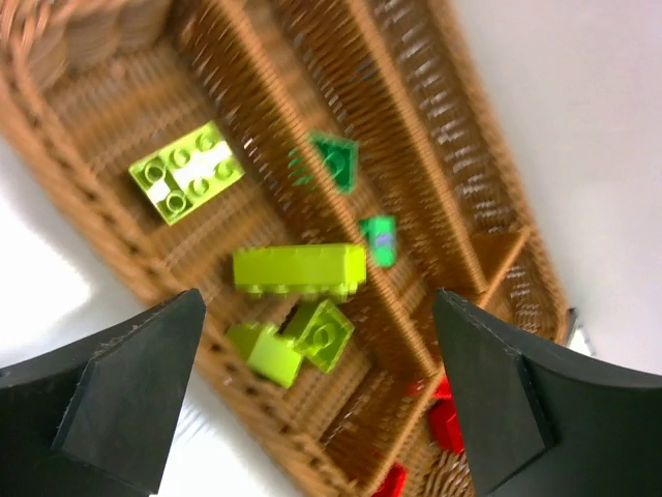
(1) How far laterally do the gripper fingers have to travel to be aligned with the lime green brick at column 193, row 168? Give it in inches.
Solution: Maybe 2.5 inches to the left.
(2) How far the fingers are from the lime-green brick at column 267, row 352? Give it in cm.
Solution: Distance is 7.1 centimeters.
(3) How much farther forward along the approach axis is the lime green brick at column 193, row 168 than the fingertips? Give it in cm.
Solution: Around 7.8 centimeters forward.
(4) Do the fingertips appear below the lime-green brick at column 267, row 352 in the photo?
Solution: No.
